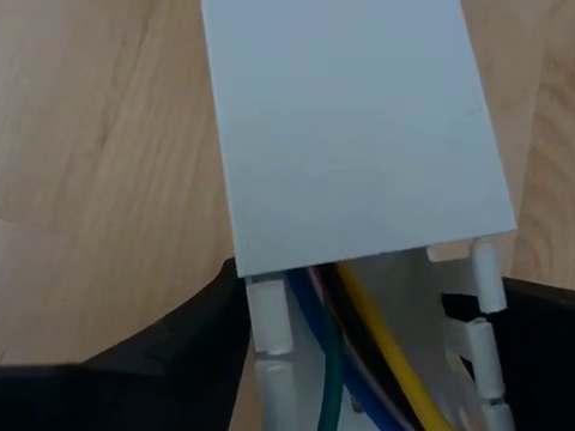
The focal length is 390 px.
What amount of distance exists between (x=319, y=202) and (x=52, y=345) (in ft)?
0.284

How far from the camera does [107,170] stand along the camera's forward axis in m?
0.116

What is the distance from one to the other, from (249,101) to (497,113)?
0.306 feet

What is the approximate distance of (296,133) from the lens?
7.3 cm

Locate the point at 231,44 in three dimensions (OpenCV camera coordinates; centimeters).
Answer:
(-1.0, -3.2, 7.4)

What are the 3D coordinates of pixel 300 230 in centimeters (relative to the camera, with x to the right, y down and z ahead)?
(0.2, 0.3, 7.2)

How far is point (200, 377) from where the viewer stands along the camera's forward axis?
0.069 m

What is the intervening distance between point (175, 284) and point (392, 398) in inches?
2.62

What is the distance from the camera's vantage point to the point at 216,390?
0.253ft

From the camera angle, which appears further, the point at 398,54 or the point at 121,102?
the point at 121,102

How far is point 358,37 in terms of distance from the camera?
74 mm

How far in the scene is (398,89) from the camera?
73 millimetres

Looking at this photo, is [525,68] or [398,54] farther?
[525,68]

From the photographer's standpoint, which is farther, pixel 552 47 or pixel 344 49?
pixel 552 47

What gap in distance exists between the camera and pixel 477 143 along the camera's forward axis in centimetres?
7.3

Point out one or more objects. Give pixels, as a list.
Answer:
- cables (387,348)

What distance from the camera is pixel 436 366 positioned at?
0.106 metres
